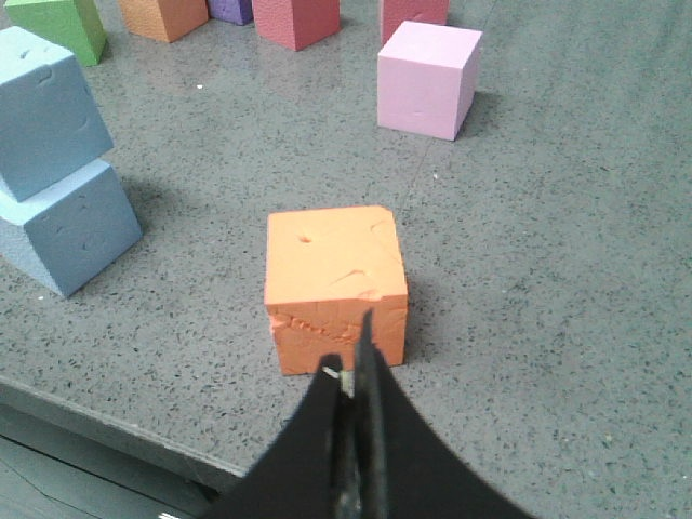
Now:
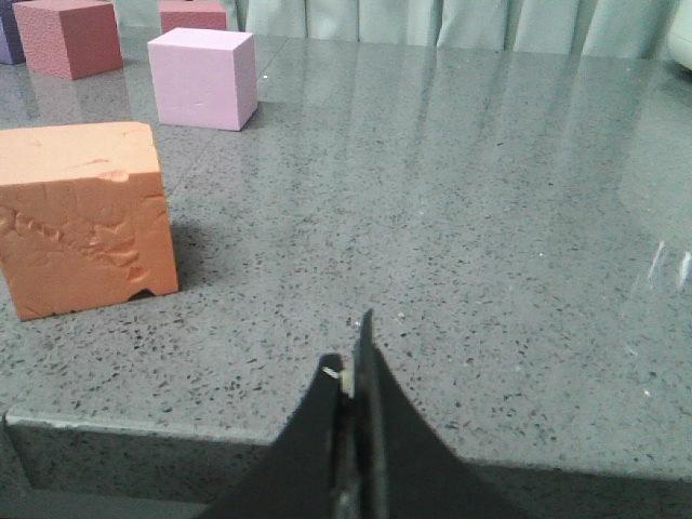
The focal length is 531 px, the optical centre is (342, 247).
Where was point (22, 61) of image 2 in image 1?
[250, 20]
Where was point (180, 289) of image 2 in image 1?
[403, 363]
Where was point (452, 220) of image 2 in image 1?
[677, 308]
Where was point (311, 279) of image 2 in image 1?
[521, 371]
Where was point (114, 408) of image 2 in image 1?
hidden
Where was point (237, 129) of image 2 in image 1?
[451, 138]
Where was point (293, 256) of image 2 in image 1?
[504, 336]
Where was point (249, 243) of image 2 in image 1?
[462, 311]
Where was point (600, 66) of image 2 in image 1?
out of view
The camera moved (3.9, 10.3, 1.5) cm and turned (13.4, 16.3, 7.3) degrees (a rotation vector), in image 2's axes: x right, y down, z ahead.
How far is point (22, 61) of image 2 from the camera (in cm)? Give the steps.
In image 1: (250, 20)
Lens distortion: small
With the camera's turn undone = (250, 20) rotated by (-13.4, -16.3, -7.3) degrees = (72, 165)
Disparity in y = 165 - 61 = 104 px
Pixels from centre = 165 - 247 = -82 px
Depth = (focal length * move down - pixels from centre * move ahead) / disparity = (531 * 10.3 - (-82) * 1.5) / 104 = (5469.3 - (-123)) / 104 = 5592.3 / 104 = 53.8 cm
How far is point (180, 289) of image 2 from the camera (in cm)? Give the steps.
In image 1: (403, 363)
Lens distortion: small
With the camera's turn undone = (403, 363) rotated by (-13.4, -16.3, -7.3) degrees = (273, 504)
Disparity in y = 504 - 289 = 215 px
Pixels from centre = 504 - 247 = 257 px
Depth = (focal length * move down - pixels from centre * move ahead) / disparity = (531 * 10.3 - 257 * 1.5) / 215 = (5469.3 - 385.5) / 215 = 5083.8 / 215 = 23.6 cm
